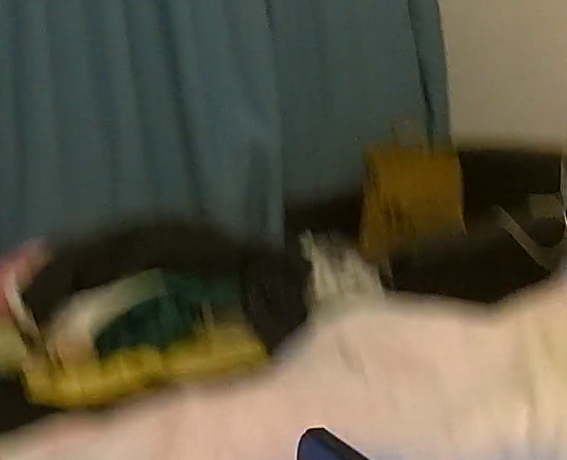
1. what depth is the pastel bedspread at (516, 391) at
I need it in millimeters.
602 millimeters
2. Depth reading at the spot at (33, 290) in millimeters?
1172 millimeters
3. Which has more distance from the camera: the spot at (376, 408) or the spot at (341, 214)?
the spot at (341, 214)
